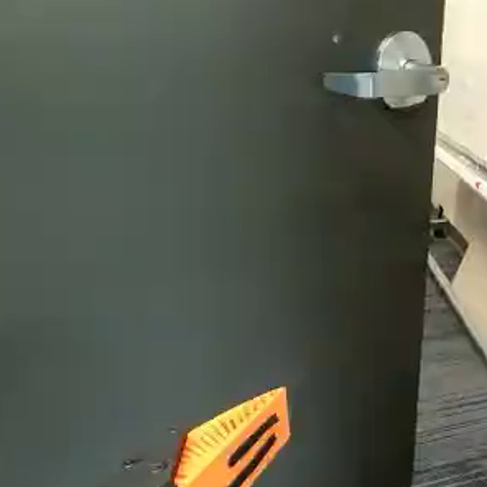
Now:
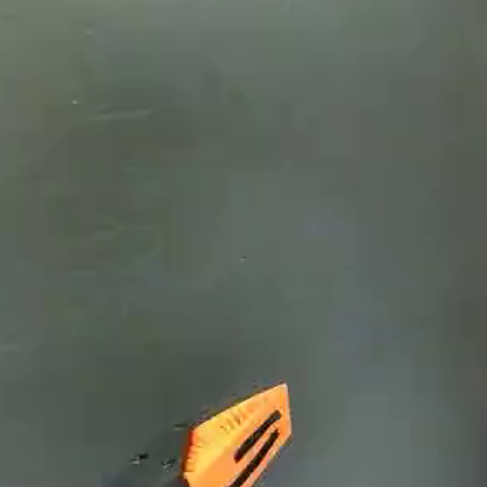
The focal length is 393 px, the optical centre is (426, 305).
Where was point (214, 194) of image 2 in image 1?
out of view
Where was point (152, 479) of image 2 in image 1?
on the gripper
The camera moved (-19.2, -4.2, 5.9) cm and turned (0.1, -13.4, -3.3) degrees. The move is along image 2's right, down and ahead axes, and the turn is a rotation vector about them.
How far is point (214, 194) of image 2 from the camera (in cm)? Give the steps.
In image 1: out of view, so can't triangulate
Estimated depth ≈ 23.1 cm
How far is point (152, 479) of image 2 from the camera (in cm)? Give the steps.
In image 1: it moves with the camera, so can't triangulate
Estimated depth ≈ 11.9 cm
